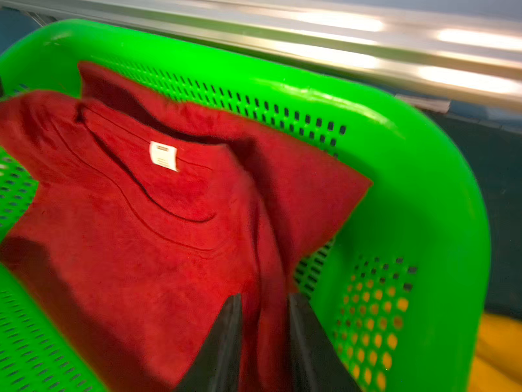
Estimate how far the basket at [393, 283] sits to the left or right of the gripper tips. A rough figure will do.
Roughly 0.07 m to the right for the basket at [393, 283].

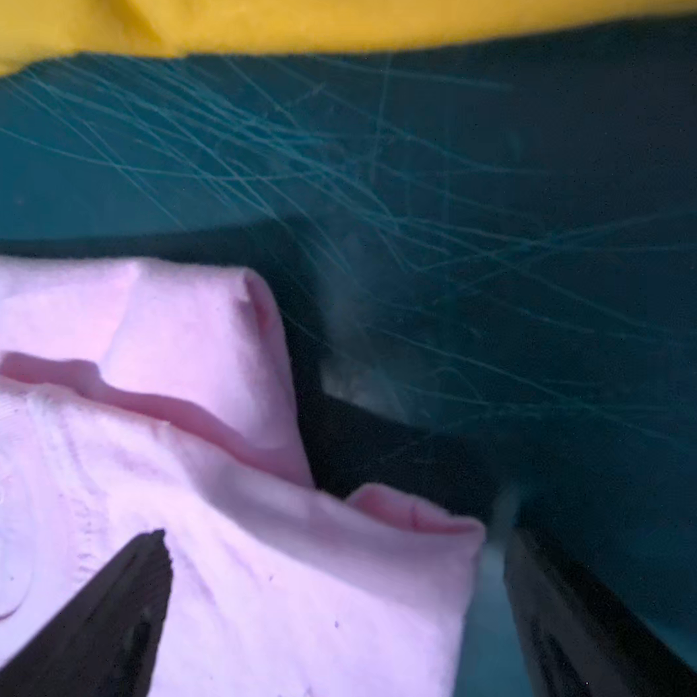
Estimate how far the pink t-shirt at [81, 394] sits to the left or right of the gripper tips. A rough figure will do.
Roughly 0.07 m to the left for the pink t-shirt at [81, 394].

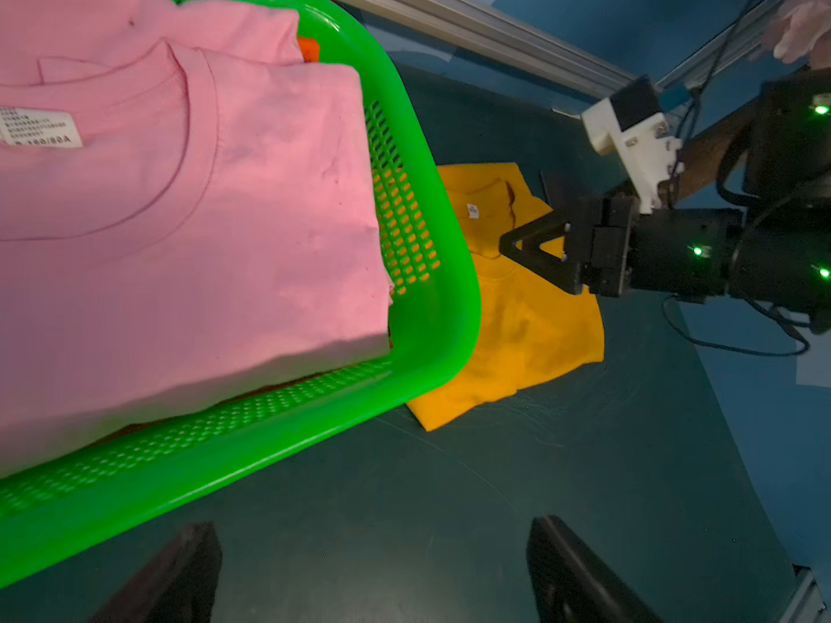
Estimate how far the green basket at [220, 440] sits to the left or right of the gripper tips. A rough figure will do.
Roughly 0.07 m to the left for the green basket at [220, 440].

